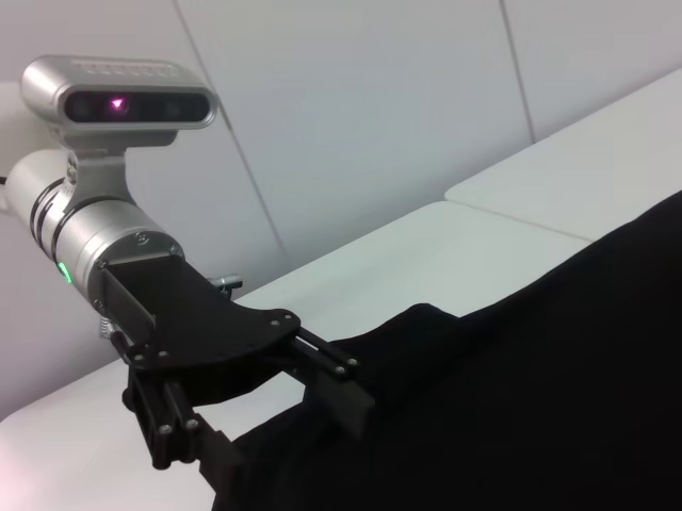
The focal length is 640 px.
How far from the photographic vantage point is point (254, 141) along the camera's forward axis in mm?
784

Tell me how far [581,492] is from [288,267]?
53.8cm

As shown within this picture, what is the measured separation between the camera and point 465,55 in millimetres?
838

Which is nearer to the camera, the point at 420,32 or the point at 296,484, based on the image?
the point at 296,484

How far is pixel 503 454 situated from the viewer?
401 mm

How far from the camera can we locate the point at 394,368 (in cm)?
49.6

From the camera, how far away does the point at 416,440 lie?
0.436 m

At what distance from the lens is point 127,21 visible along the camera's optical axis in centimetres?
70.1

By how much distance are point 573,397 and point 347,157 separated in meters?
0.484

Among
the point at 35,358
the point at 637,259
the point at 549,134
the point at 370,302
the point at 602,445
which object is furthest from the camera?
the point at 549,134

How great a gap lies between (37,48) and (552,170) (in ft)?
1.944

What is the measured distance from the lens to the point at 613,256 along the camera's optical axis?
551 mm

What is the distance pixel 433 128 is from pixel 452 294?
32.6 cm

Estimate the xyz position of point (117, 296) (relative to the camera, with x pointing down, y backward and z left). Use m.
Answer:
(0.020, -0.342, 0.121)

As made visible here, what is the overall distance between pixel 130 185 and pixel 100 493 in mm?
366

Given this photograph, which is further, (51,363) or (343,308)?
(51,363)

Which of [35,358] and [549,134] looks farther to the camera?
[549,134]

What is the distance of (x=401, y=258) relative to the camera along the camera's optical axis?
715 millimetres

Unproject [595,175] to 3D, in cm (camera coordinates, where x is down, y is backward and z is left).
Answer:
(-9.4, -73.2, -27.9)

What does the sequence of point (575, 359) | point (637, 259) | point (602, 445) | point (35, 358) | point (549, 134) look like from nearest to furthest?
1. point (602, 445)
2. point (575, 359)
3. point (637, 259)
4. point (35, 358)
5. point (549, 134)

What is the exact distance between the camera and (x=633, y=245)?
55.6 centimetres

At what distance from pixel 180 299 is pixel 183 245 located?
474 mm

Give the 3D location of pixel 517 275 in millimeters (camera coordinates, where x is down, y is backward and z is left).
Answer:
(16, -594, -156)
